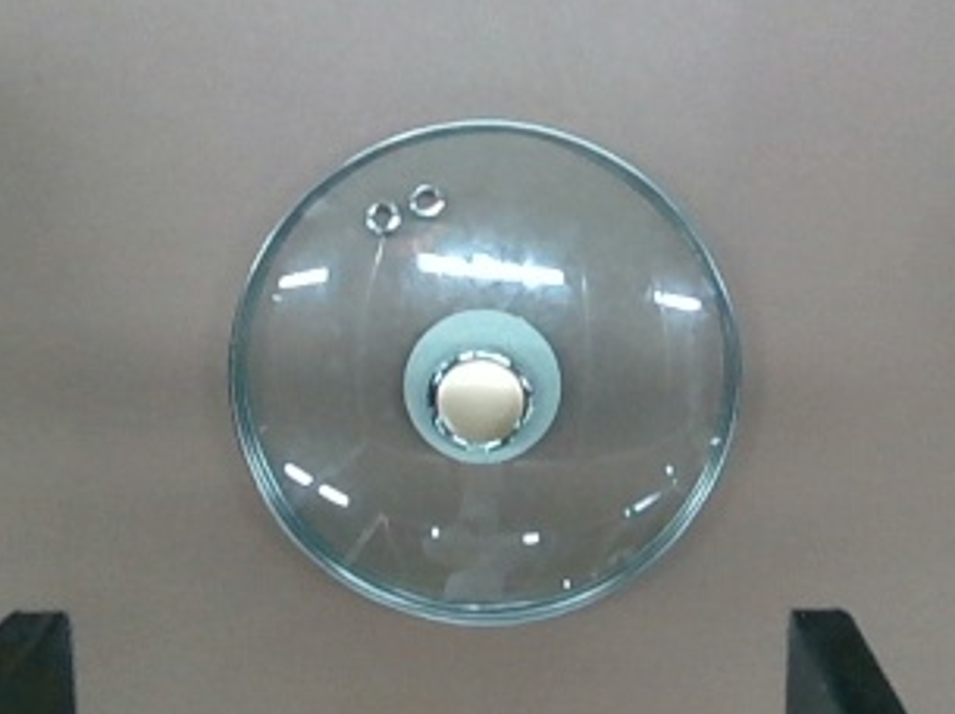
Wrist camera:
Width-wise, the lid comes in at 9.4 inches.
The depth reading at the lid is 21.2 inches.
